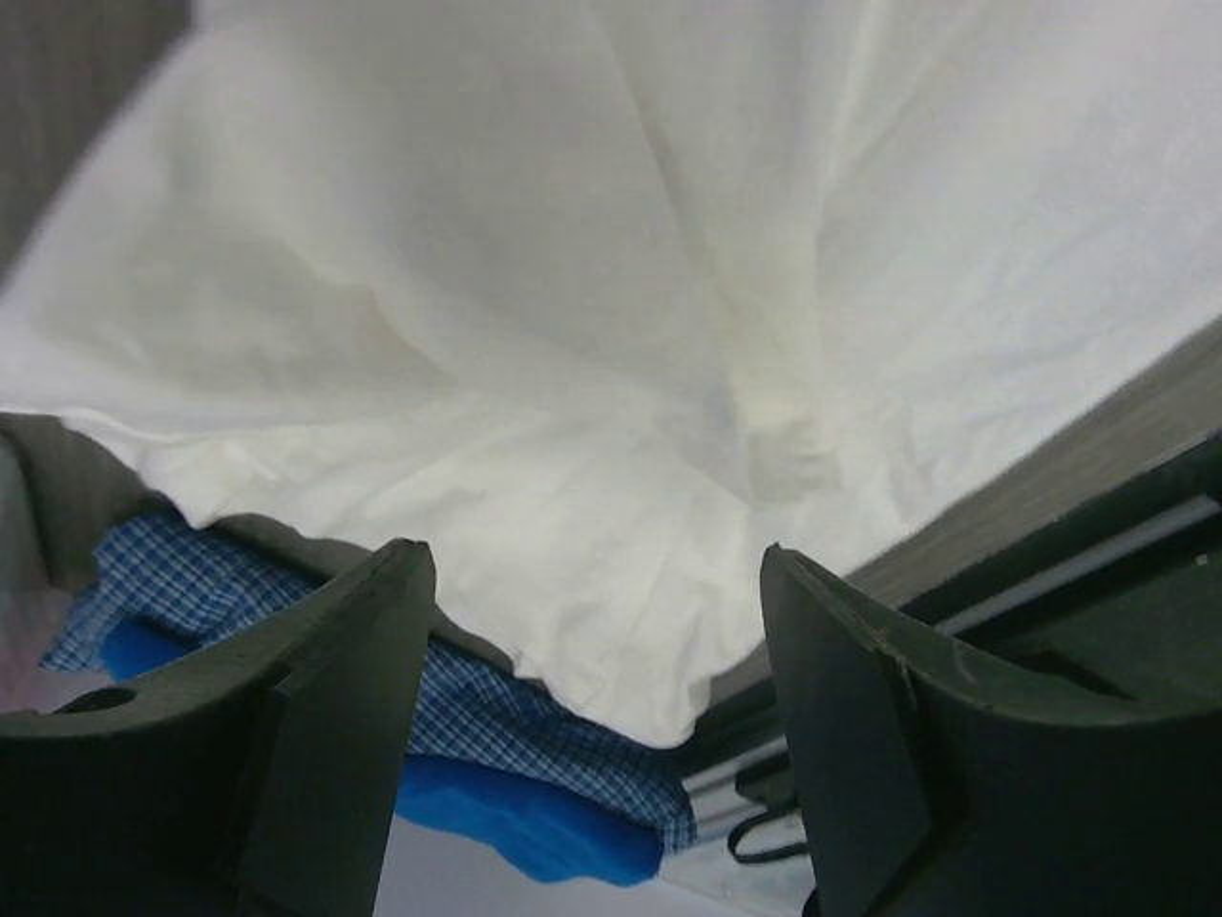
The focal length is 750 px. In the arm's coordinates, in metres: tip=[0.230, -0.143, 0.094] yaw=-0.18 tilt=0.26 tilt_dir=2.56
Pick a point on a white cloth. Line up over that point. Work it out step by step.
White cloth: pixel (596, 297)
Where the gripper would land: (664, 342)
Gap right in the image ≈ -0.018 m
Gap up in the image ≈ 0.011 m
Image right, in the arm's axes = (cos(yaw), sin(yaw)) = (cos(-0.18), sin(-0.18)) = (0.984, -0.179)
Image up, in the arm's axes = (-sin(yaw), cos(yaw)) = (0.179, 0.984)
Move = gap right * image right + gap up * image up = -0.018 * (0.984, -0.179) + 0.011 * (0.179, 0.984) = (-0.016, 0.014) m
Target = tip + move = (0.230, -0.143) + (-0.016, 0.014) = (0.214, -0.129) m
Length of the move = sqrt((-0.016)^2 + 0.014^2) = 0.021 m
Lined up before moving (within 0.02 m)? 0.021 >= 0.02, so no
